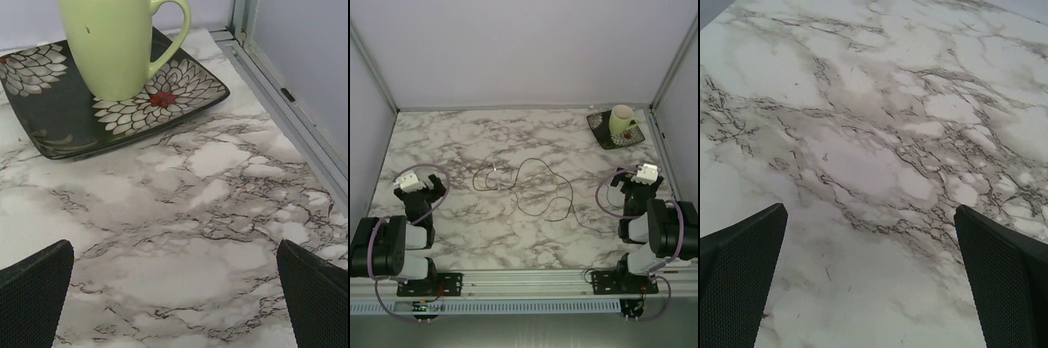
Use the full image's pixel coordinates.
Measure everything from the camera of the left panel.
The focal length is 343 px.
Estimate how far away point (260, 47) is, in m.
0.514
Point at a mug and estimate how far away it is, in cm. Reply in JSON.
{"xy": [114, 41], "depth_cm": 29.3}
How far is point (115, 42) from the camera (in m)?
0.293
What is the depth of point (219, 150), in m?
0.323
